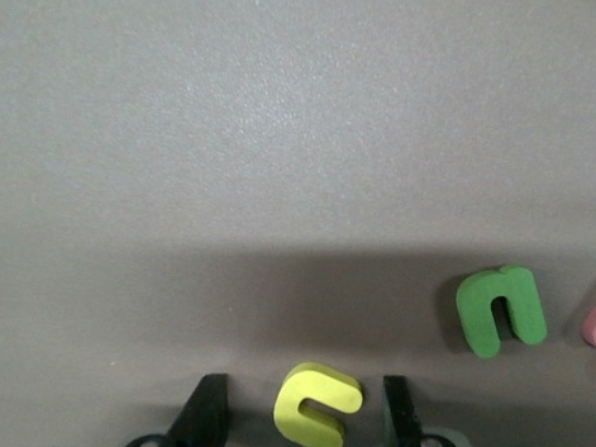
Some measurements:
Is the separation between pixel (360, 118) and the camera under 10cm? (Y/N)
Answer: N
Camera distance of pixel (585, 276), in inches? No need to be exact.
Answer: 6in
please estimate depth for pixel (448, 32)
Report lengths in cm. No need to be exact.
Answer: 14cm
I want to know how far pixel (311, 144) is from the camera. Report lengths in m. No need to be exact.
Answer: 0.15m
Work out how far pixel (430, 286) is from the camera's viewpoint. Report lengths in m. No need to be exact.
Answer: 0.15m
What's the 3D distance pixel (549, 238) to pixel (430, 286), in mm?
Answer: 39mm
